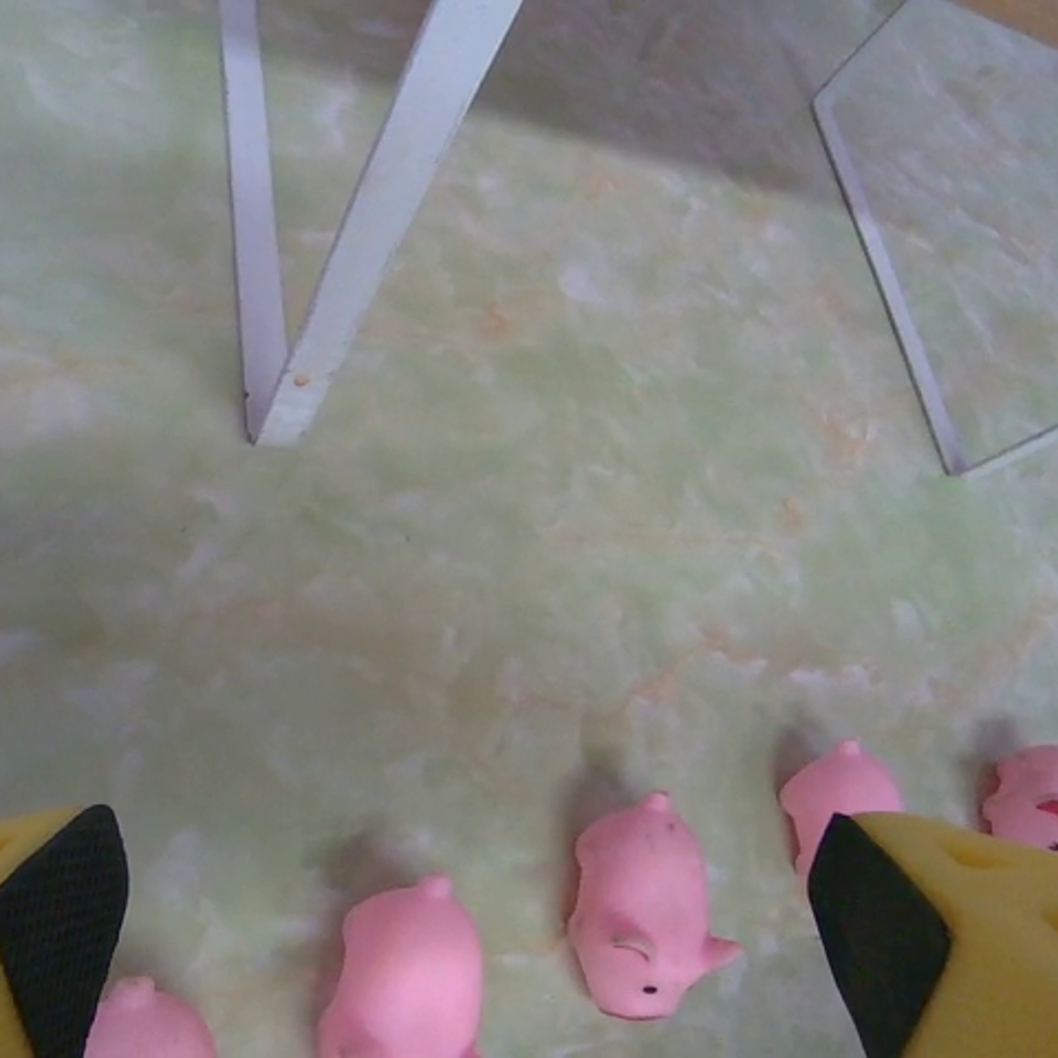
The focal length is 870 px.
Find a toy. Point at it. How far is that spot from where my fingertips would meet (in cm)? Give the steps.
Where the fingertips would meet: pixel (472, 799), depth: about 9.5 cm
Toy: pixel (635, 926), depth: about 19.0 cm
Ahead = object depth - fingertip depth = 19.0 - 9.5 = 9.5 cm
Right of the fingertips: about 3.7 cm
Down from the fingertips: about 5.8 cm
Straight-line distance = sqrt(ahead^2 + right^2 + down^2) = sqrt(9.5^2 + 3.7^2 + 5.8^2) = 11.7 cm
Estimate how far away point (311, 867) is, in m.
0.189
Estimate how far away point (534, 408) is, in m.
0.267
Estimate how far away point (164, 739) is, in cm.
18.6
